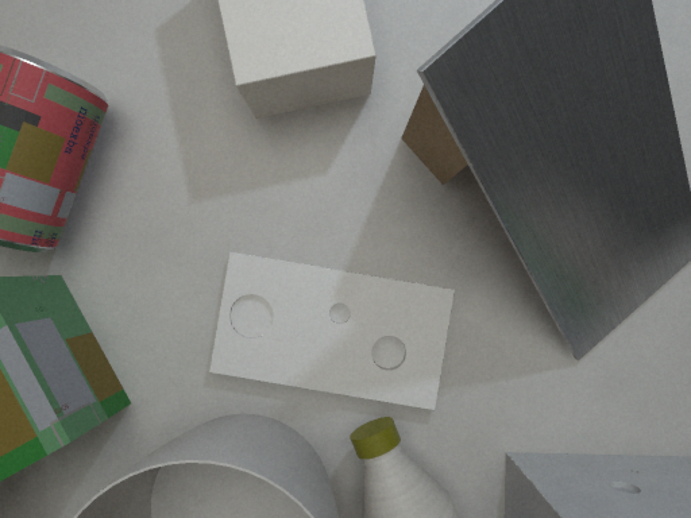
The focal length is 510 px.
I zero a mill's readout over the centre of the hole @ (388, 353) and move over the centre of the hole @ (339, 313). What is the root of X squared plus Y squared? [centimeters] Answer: 4.3
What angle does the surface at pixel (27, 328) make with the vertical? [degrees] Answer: 0
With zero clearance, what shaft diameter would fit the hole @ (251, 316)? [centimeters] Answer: 3.0
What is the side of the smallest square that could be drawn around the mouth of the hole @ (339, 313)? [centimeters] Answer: 1.5
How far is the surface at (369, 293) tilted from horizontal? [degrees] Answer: 0
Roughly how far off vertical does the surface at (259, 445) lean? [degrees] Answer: 4
